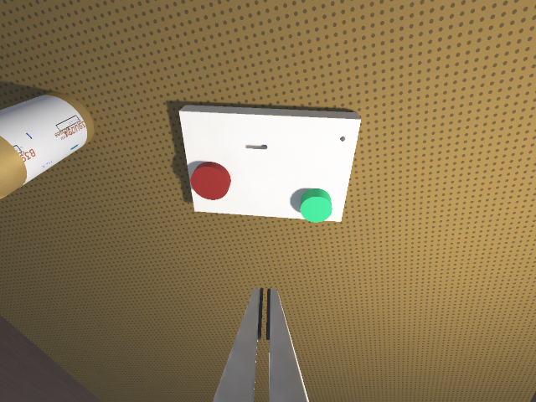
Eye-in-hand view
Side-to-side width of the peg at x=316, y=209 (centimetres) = 4 centimetres
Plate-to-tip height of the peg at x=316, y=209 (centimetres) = 2 centimetres
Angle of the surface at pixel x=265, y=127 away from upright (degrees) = 90°
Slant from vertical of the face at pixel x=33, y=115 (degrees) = 0°
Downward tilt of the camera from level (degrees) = 55°
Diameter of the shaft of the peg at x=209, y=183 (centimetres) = 5 centimetres
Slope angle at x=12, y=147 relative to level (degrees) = 89°
